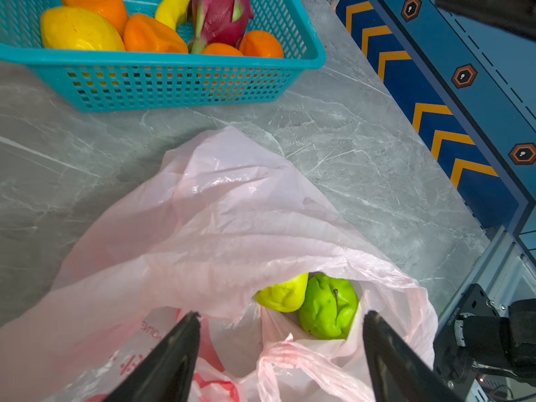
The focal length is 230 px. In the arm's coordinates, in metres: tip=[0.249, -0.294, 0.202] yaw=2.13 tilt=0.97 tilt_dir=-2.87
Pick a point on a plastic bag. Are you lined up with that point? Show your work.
Plastic bag: pixel (228, 224)
Going straight down, the gripper lands at: (215, 318)
Gap right in the image ≈ -0.018 m (as if seen from straight overhead; perspective puts the point's pixel right of the landing spot)
Gap up in the image ≈ 0.055 m
Image right, in the arm's axes = (cos(yaw), sin(yaw)) = (cos(2.13), sin(2.13)) = (-0.531, 0.848)
Image up, in the arm's axes = (-sin(yaw), cos(yaw)) = (-0.848, -0.531)
Move = gap right · image right + gap up · image up = -0.018 · (-0.531, 0.848) + 0.055 · (-0.848, -0.531) = (-0.037, -0.044) m
Goal = tip + move = (0.249, -0.294) + (-0.037, -0.044) = (0.212, -0.338) m
Distance to move = √((-0.037)² + (-0.044)²) = 0.057 m
Lined up (within 0.02 m)? 0.057 ≥ 0.02, so no
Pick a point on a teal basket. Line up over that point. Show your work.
Teal basket: pixel (101, 82)
Going straight down, the gripper lands at: (215, 318)
Gap right in the image ≈ -0.146 m
Gap up in the image ≈ 0.207 m
Image right, in the arm's axes = (cos(yaw), sin(yaw)) = (cos(2.13), sin(2.13)) = (-0.531, 0.848)
Image up, in the arm's axes = (-sin(yaw), cos(yaw)) = (-0.848, -0.531)
Move = gap right · image right + gap up · image up = -0.146 · (-0.531, 0.848) + 0.207 · (-0.848, -0.531) = (-0.098, -0.234) m
Goal = tip + move = (0.249, -0.294) + (-0.098, -0.234) = (0.151, -0.528) m
Distance to move = √((-0.098)² + (-0.234)²) = 0.254 m
Already lined up (within 0.02 m)? 0.254 ≥ 0.02, so no
